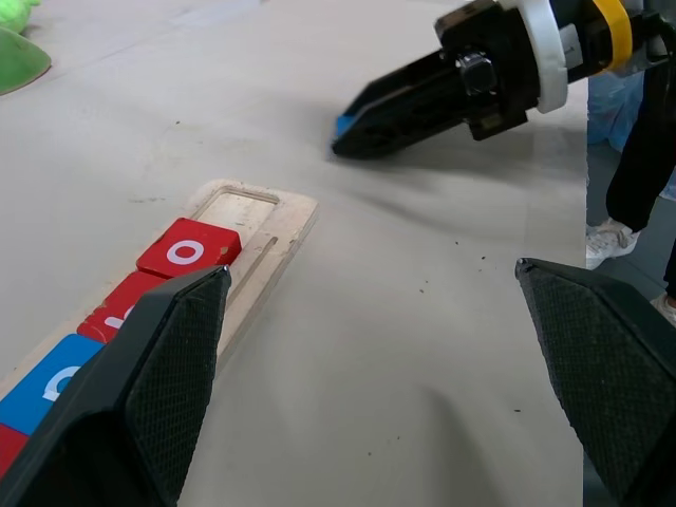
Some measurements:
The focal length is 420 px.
Q1. Now determine: pixel (523,167) or pixel (81,116), which is farther from the camera?
A1. pixel (81,116)

Q2. Can you tell me whether pixel (239,355) or pixel (635,377) is closer to the camera?
A2. pixel (635,377)

Q3. How far off is pixel (427,213) from whoever took this picture? In mm, please.
A3. 198

Q4. Does pixel (600,409) or pixel (350,448) sit farther from the camera?
A4. pixel (350,448)

Q5. Please compute the straight-line distance between pixel (239,355) and pixel (81,116). In mm, please.
A5. 222

Q6. Checking: how far is pixel (523,167) from pixel (350,448)? In mm, please.
A6. 182

Q7. Length of the straight line joining pixel (600,409) and pixel (427,213)? In mm, please.
A7. 135

